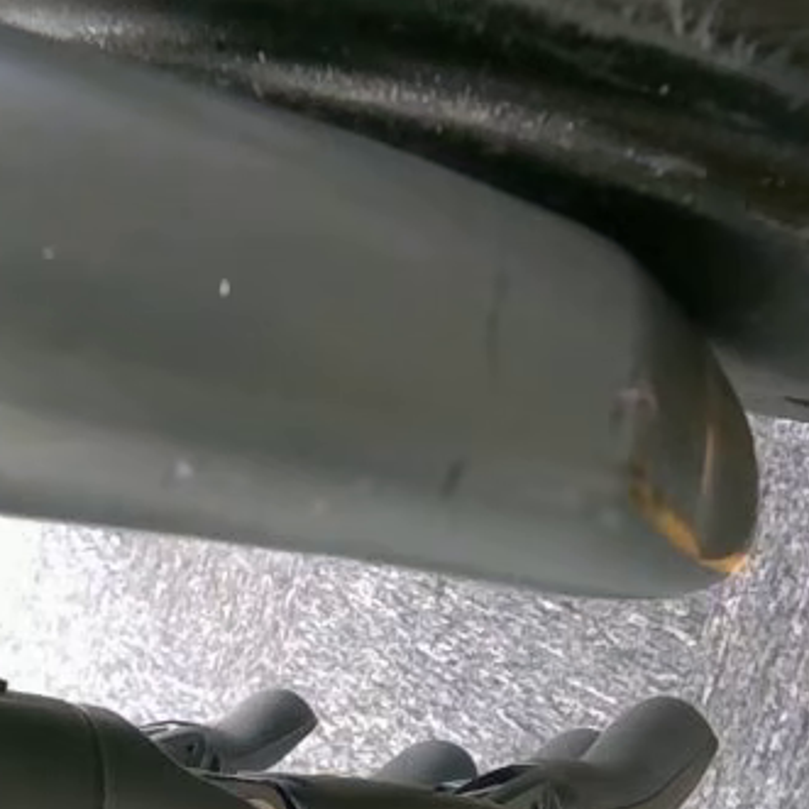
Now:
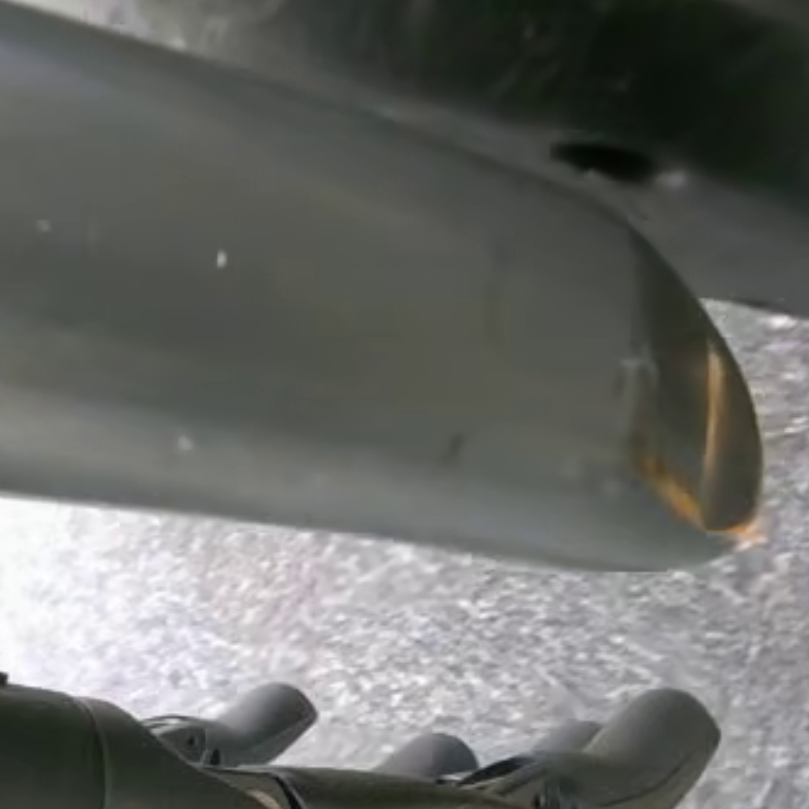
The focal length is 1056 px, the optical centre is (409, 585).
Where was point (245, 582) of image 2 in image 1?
[207, 626]
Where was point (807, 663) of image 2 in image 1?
[758, 704]
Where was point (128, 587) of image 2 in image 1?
[89, 631]
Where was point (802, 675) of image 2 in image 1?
[753, 716]
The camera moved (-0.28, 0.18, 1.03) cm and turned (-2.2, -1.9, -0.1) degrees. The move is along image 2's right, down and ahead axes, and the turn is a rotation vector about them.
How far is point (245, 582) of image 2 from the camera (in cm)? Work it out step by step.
Match in image 1: (207, 626)
Lens distortion: small
Without the rotation = (207, 626) rotated by (2.2, 1.9, 0.1) degrees = (243, 585)
Disparity in y = 585 − 582 = 3 px, too small to triangulate
Depth by eye ≈ 94.2 cm
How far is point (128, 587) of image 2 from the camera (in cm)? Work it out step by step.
Match in image 1: (89, 631)
Lens distortion: small
Without the rotation = (89, 631) rotated by (2.2, 1.9, 0.1) degrees = (127, 590)
Disparity in y = 590 − 587 = 3 px, too small to triangulate
Depth by eye ≈ 107.4 cm
